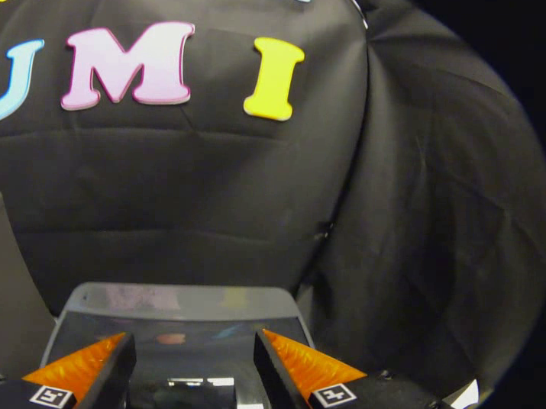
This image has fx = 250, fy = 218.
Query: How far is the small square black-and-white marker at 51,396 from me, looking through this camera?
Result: Estimated at 0.031 m.
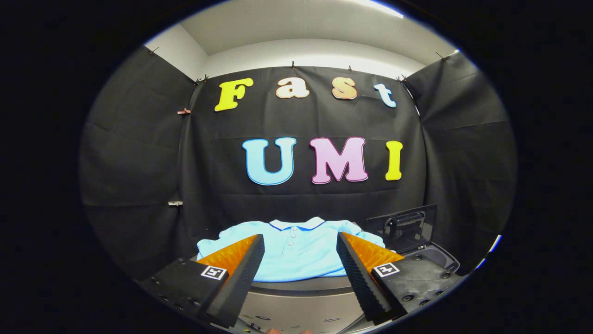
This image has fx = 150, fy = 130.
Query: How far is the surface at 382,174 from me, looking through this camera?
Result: Estimated at 0.947 m.
